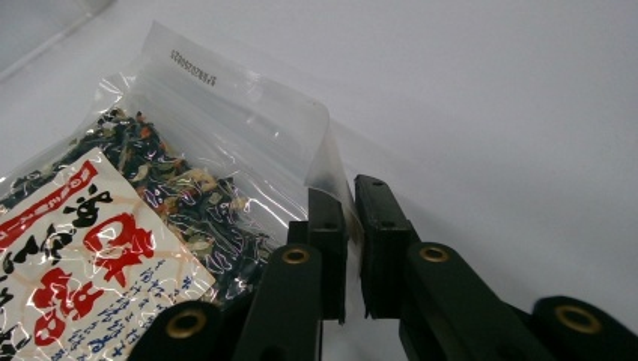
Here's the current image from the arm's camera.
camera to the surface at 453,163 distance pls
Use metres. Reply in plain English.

Along the camera's viewing axis, the surface at 453,163 is 0.14 m out.

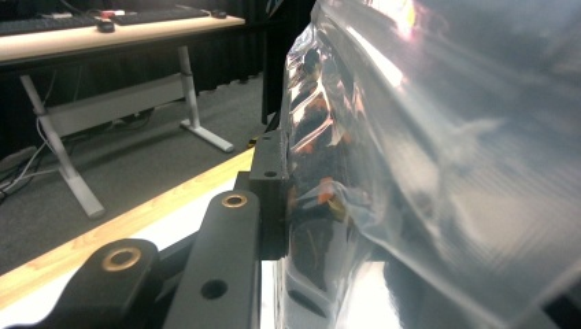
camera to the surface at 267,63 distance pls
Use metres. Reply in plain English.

Along the camera's viewing axis, the surface at 267,63 is 1.53 m out.

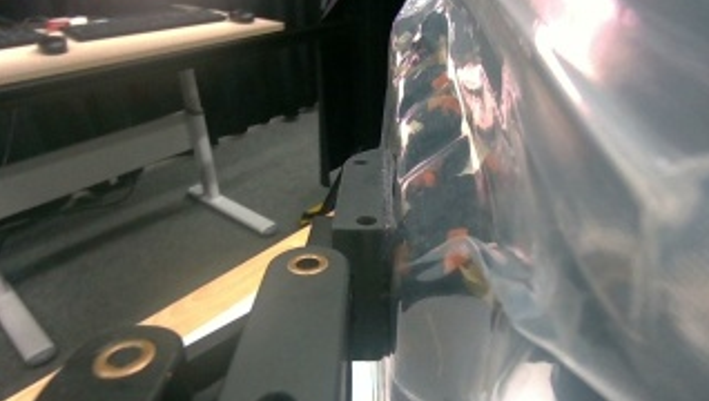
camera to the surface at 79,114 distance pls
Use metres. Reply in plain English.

Along the camera's viewing axis, the surface at 79,114 is 1.87 m out.

